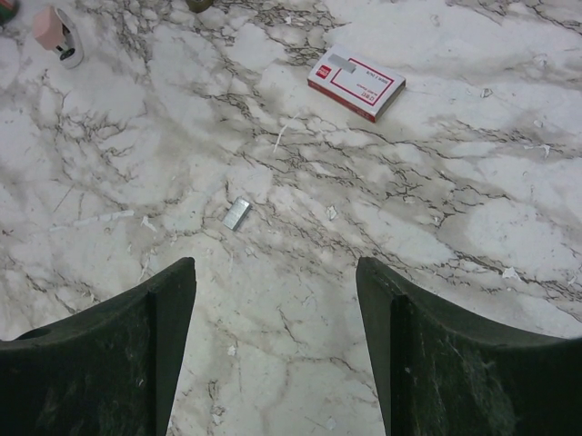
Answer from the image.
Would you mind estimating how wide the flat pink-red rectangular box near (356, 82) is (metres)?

0.039 metres

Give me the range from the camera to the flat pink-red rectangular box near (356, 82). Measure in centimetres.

27.7 centimetres

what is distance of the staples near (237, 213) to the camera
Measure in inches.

11.0 inches

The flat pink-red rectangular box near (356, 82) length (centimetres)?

7.0 centimetres

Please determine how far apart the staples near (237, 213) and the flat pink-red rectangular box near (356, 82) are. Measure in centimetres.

13.8 centimetres

